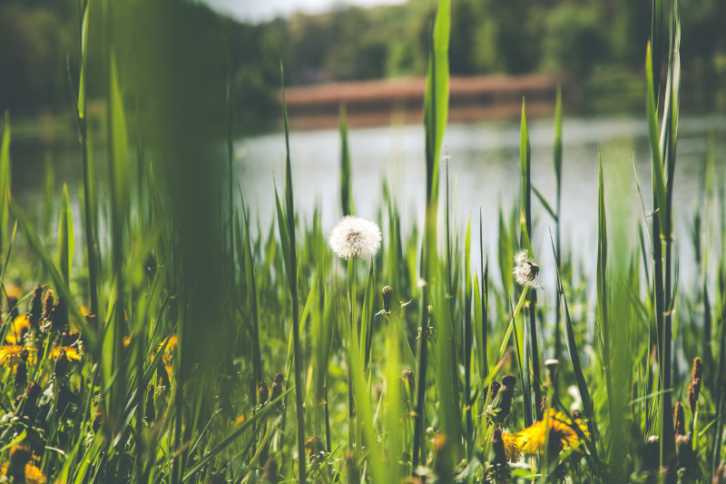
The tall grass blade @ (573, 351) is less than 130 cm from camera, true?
yes
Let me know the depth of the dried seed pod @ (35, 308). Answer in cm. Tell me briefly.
The depth of the dried seed pod @ (35, 308) is 87.4 cm.
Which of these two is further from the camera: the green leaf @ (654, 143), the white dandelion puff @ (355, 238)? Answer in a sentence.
Given the green leaf @ (654, 143) and the white dandelion puff @ (355, 238), the farther one from the lens is the white dandelion puff.
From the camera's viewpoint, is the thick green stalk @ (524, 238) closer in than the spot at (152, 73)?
no
